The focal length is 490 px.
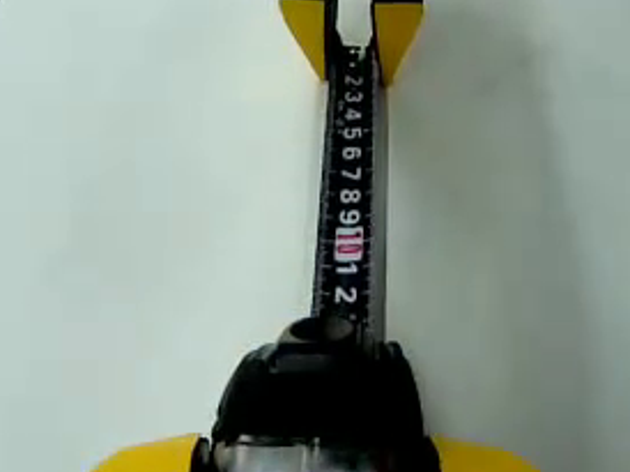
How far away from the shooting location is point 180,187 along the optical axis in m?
0.203

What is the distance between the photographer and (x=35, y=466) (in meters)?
0.151

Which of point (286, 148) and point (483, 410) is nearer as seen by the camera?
point (483, 410)

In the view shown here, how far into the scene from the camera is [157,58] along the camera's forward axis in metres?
0.244

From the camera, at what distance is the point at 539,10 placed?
0.795 feet

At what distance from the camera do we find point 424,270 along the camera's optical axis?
0.579 ft

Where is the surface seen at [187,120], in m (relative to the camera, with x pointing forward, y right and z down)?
(0.220, -0.061, -0.055)

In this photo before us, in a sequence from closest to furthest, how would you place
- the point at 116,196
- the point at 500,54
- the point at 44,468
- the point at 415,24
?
the point at 44,468
the point at 415,24
the point at 116,196
the point at 500,54

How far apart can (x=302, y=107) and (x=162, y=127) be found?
0.068 m

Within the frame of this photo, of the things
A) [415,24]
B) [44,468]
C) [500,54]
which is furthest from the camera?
[500,54]

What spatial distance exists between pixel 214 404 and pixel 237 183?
9.1 centimetres

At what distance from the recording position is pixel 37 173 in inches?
8.50

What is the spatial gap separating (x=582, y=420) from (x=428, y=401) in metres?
0.058

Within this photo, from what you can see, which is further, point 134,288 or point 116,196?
point 116,196

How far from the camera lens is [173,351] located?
0.558ft

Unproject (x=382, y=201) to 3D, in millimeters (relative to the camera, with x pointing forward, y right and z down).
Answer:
(187, 26, -13)

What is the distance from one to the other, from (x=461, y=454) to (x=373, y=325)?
6.9 centimetres

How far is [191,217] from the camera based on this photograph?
19.6cm

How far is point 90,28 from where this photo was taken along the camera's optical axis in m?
0.268

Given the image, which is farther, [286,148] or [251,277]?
[286,148]

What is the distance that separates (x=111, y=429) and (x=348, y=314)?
98 mm

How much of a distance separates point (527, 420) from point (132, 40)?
0.278 meters

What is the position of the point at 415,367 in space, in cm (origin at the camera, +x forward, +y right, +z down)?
(16.1, 3.4, 4.6)
